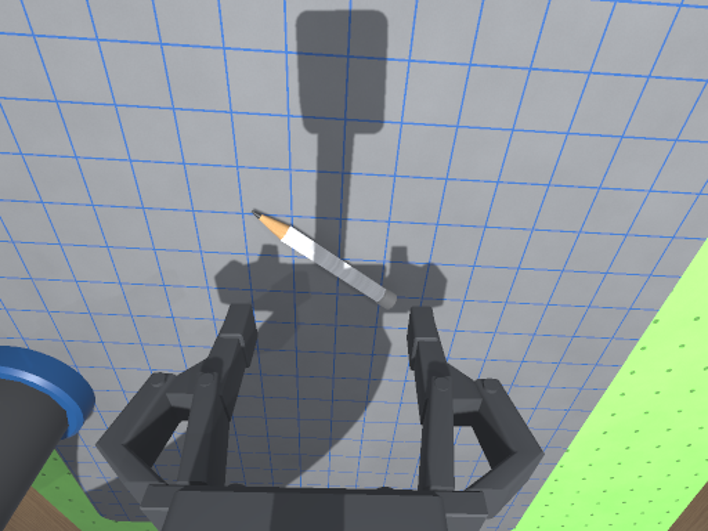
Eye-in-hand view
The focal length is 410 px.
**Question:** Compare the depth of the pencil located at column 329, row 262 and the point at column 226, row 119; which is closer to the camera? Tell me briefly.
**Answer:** The point at column 226, row 119, it seems.

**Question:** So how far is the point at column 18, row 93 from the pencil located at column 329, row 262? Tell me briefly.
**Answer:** Best guess: 6.5 inches.

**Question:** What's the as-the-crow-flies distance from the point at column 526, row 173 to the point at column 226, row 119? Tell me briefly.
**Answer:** Around 5.9 inches, point to point.

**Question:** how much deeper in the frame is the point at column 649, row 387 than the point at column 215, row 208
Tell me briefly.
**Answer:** Around 3.5 inches deeper.

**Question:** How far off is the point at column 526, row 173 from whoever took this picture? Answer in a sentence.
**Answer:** Its depth is about 8.1 inches.

